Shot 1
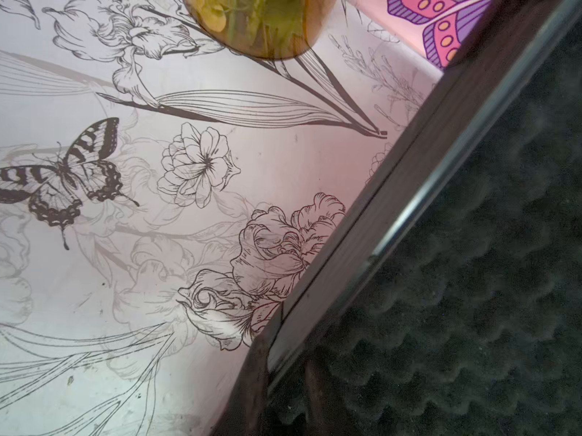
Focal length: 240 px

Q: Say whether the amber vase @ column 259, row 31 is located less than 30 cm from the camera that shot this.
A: Yes
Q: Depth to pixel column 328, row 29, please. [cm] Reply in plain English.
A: Pixel column 328, row 29 has a depth from the camera of 25.8 cm.
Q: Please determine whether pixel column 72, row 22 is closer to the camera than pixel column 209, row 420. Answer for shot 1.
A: No
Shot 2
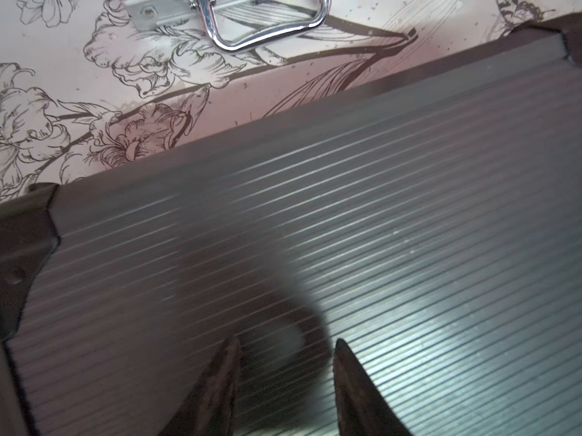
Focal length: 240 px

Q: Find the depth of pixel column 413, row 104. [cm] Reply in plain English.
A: In this image, the depth of pixel column 413, row 104 is roughly 11.4 cm.
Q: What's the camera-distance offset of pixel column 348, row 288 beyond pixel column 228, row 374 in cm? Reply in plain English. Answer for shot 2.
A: The depth gap between pixel column 228, row 374 and the farther pixel column 348, row 288 is 2.7 cm.
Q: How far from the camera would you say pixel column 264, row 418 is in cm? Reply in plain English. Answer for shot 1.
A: Pixel column 264, row 418 has a depth from the camera of 6.2 cm.
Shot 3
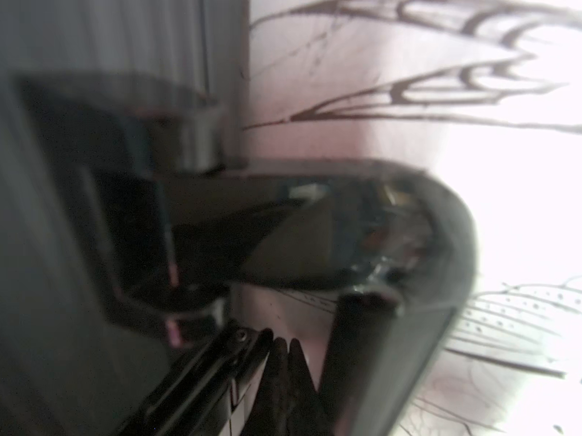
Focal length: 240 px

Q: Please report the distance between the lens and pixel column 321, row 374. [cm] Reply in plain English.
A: From where the picture was taken, pixel column 321, row 374 is about 6.9 cm away.
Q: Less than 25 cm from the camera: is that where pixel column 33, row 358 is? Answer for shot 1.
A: Yes
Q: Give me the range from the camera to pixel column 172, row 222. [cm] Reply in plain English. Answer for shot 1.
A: Pixel column 172, row 222 is at a depth of 16.8 cm.
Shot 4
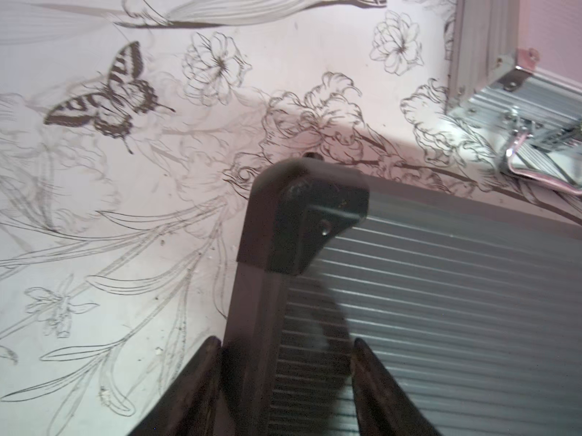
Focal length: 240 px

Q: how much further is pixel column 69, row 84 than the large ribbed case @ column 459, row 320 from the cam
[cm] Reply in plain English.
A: The depth gap between the large ribbed case @ column 459, row 320 and the farther pixel column 69, row 84 is 6.4 cm.
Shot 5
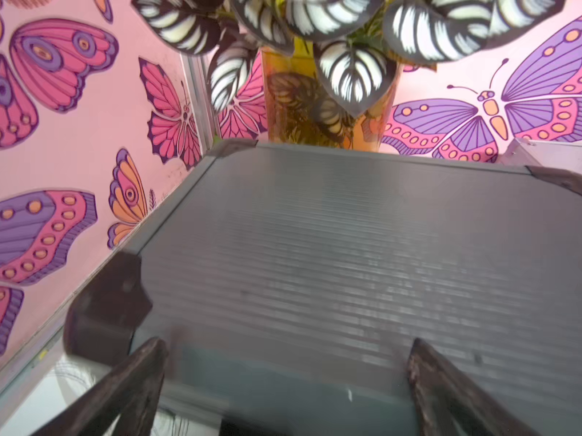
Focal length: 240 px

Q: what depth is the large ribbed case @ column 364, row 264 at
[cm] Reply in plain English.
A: From the viewpoint of this photo, the large ribbed case @ column 364, row 264 is 14.2 cm away.
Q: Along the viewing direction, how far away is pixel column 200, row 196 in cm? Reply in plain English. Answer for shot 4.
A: The camera sees pixel column 200, row 196 at a depth of 18.9 cm.
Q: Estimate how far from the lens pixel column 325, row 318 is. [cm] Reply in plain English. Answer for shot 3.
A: The camera sees pixel column 325, row 318 at a depth of 8.9 cm.
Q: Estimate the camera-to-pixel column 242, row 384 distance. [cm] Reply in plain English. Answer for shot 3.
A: Pixel column 242, row 384 appears at a camera distance of 7.9 cm.
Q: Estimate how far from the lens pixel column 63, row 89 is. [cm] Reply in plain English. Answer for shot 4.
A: The camera sees pixel column 63, row 89 at a depth of 18.2 cm.
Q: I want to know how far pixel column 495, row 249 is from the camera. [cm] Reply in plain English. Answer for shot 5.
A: Relative to the camera, pixel column 495, row 249 sits at a depth of 15.0 cm.
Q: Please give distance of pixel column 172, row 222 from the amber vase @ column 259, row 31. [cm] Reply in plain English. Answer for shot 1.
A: The vector from pixel column 172, row 222 to the amber vase @ column 259, row 31 has a length of 16.8 cm.
